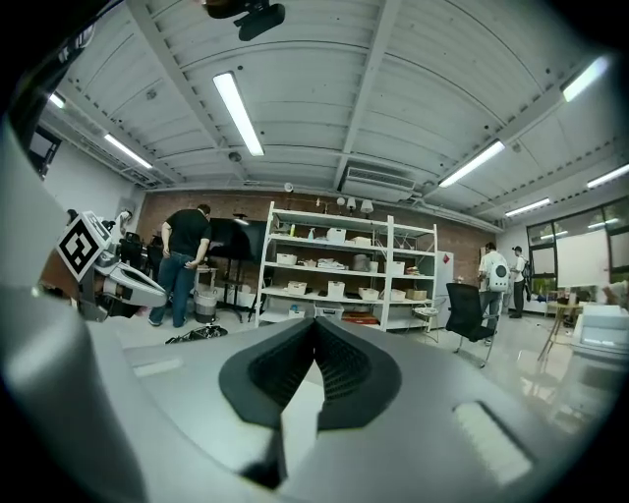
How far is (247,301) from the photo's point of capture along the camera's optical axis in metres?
2.597

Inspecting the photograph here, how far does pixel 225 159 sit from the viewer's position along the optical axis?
7.277 ft

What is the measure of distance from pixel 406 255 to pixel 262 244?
105.30 inches

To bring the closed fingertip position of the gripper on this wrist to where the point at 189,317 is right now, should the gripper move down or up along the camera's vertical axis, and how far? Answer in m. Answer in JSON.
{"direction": "down", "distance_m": 1.055}

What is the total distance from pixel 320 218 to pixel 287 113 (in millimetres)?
1598

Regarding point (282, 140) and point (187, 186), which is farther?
point (187, 186)

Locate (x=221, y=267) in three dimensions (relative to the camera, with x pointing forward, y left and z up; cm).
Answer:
(267.4, 185.9, -47.6)

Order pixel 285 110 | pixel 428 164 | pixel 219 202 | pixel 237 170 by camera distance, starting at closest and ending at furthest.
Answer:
1. pixel 285 110
2. pixel 428 164
3. pixel 237 170
4. pixel 219 202

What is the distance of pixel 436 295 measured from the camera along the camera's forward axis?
212.6cm

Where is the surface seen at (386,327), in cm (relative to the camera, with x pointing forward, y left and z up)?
(203.2, -114.2, -132.5)

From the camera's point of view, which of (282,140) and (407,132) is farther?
(282,140)

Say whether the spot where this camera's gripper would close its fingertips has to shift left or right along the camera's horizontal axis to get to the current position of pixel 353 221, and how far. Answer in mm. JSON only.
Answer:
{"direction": "right", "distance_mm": 633}

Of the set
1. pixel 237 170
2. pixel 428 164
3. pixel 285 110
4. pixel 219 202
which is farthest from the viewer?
pixel 219 202

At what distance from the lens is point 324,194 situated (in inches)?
115.18

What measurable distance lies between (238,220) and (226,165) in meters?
1.363

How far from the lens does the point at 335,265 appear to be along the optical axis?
7.584 ft

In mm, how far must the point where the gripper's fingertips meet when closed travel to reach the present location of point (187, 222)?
2282

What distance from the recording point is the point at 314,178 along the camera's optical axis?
9.786 ft

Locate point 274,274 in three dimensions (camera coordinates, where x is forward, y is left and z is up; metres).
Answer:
(2.713, 0.750, -0.577)

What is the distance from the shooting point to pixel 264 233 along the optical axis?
2.390 metres

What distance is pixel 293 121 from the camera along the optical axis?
1.652 meters

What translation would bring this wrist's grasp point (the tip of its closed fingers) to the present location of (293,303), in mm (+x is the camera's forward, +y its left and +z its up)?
(2530, 386, -1048)

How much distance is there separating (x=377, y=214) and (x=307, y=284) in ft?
6.655

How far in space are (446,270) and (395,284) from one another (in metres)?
1.018

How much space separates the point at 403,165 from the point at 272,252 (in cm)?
272.9

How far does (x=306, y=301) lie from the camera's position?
2.647 m

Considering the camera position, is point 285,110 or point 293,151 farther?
point 293,151
